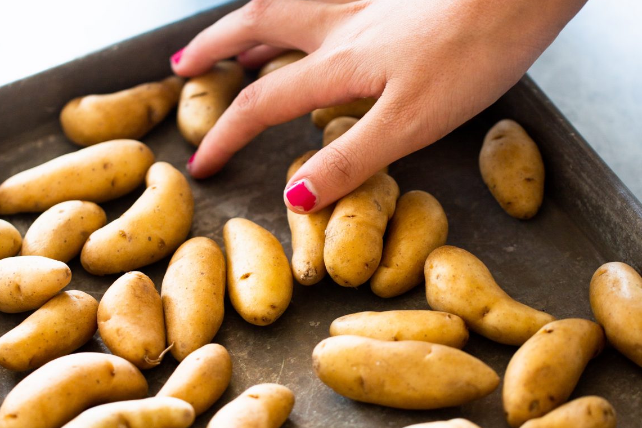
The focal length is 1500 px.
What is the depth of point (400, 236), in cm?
63.8
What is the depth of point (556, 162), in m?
0.668
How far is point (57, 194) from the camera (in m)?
0.669
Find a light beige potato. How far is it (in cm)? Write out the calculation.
Position in the image: (402, 372)
Edge pixels: (313, 362), (497, 383)
Apparent span = sqrt((497 - 313)^2 + (383 - 362)^2) = 185 px
Physical span ≈ 7.2 cm
Depth = focal length * physical span / apparent span = 1500 * 7.2 / 185 = 58.4 cm
